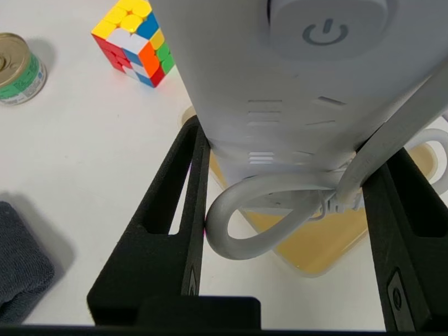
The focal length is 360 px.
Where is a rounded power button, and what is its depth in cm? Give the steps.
Position in the image: (326, 13)
Edges: (269, 15), (387, 15)
Span in pixels = 387 - 269 = 118 px
Real span ~ 1.9 cm
Distance = focal length * real span / span in pixels = 360 * 1.9 / 118 = 5.8 cm
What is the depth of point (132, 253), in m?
0.082
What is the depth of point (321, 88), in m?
0.079
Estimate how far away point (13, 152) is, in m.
0.340
